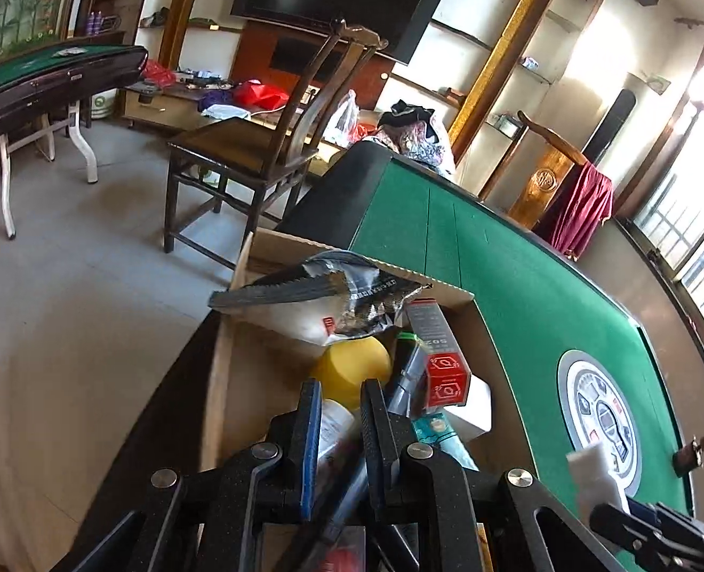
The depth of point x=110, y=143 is 162.1 centimetres.
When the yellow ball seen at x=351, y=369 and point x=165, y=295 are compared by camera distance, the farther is point x=165, y=295.
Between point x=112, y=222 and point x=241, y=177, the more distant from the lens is point x=112, y=222.
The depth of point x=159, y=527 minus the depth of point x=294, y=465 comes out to -2.8 centimetres.
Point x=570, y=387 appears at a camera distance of 31.9 centimetres.
